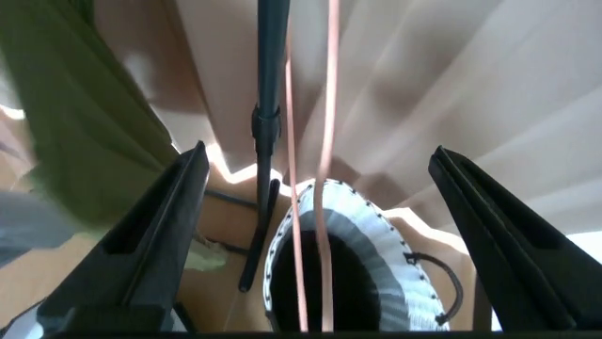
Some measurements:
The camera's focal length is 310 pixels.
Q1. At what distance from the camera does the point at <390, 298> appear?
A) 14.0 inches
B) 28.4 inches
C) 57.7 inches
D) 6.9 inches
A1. B

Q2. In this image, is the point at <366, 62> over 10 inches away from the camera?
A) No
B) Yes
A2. B

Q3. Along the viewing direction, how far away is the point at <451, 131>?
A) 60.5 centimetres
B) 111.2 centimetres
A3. A

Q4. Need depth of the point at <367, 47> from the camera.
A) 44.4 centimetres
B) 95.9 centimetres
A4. A

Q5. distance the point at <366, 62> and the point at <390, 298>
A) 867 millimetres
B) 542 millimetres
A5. B

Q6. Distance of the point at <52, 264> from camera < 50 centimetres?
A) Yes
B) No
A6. B

